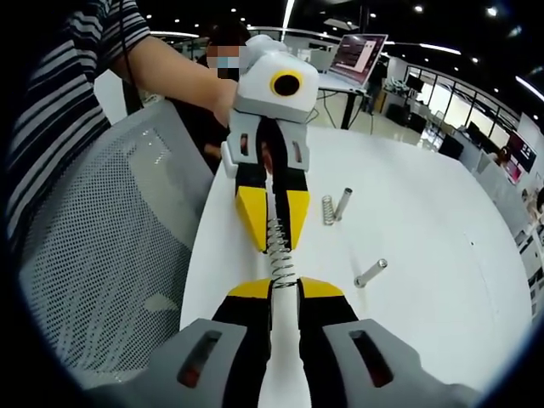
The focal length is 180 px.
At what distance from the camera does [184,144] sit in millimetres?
263

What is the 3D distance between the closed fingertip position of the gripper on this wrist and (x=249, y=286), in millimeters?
39

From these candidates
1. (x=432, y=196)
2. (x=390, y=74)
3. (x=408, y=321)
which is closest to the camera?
(x=408, y=321)

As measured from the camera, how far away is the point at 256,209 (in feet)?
0.427

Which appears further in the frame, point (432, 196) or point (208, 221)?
point (432, 196)

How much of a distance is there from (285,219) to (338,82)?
0.637 metres

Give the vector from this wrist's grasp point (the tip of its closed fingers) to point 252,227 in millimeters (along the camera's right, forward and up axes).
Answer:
(-23, 2, 43)

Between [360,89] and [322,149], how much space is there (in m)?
0.293

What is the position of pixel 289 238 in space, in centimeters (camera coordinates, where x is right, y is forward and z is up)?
(0.8, 13.5, -2.9)

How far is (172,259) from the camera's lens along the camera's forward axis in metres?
0.202

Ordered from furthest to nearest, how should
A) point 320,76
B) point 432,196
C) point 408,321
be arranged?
point 320,76 > point 432,196 > point 408,321

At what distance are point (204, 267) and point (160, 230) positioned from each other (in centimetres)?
7.7

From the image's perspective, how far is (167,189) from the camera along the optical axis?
222 millimetres

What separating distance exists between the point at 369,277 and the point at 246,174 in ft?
0.560

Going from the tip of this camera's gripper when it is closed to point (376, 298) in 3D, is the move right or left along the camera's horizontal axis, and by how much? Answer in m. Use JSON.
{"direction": "right", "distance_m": 0.118}

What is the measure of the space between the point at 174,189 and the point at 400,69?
6.232 m

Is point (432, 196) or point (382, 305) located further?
point (432, 196)

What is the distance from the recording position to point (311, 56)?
145.79 inches

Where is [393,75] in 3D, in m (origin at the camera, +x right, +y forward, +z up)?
(3.368, 3.542, 3.722)

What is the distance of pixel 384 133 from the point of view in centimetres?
303.0

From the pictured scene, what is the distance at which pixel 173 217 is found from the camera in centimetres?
22.4

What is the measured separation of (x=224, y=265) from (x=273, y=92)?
0.194 m

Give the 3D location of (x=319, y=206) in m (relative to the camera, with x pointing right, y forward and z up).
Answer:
(0.065, 0.288, -0.010)

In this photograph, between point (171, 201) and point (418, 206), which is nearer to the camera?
point (171, 201)

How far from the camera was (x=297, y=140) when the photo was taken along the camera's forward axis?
0.552ft

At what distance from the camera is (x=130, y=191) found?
0.162 m

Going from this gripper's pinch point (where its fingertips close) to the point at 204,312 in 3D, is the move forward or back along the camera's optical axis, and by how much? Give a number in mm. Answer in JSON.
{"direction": "forward", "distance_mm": 32}
